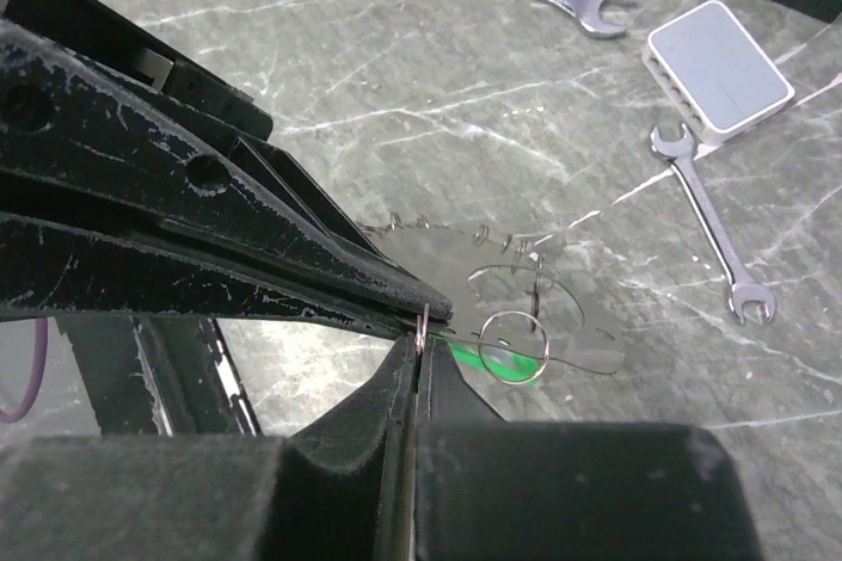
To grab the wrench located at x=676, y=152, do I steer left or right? right
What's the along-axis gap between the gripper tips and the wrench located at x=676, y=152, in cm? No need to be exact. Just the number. 26
